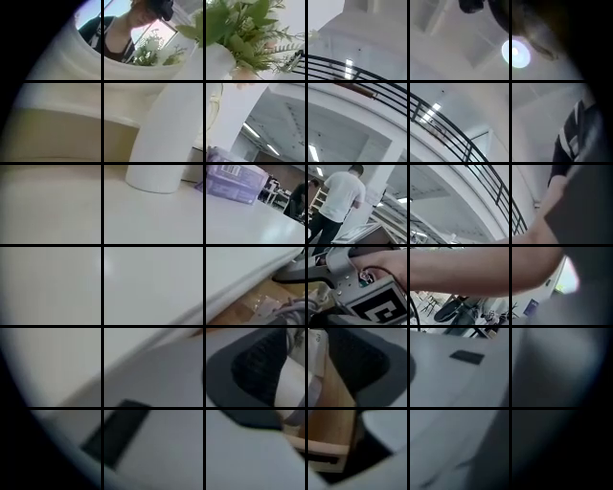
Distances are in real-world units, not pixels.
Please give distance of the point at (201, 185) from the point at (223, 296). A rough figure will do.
approx. 266 millimeters

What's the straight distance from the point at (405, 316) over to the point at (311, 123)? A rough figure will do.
approx. 3887 millimeters

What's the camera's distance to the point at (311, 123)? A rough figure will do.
approx. 2812 millimeters

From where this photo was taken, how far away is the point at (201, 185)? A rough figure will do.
approx. 249 millimeters

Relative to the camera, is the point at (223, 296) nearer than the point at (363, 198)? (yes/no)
yes

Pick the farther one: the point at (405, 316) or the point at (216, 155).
the point at (216, 155)

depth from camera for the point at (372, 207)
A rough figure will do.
approx. 1976 millimeters

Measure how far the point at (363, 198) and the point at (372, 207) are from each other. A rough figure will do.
approx. 378 millimeters

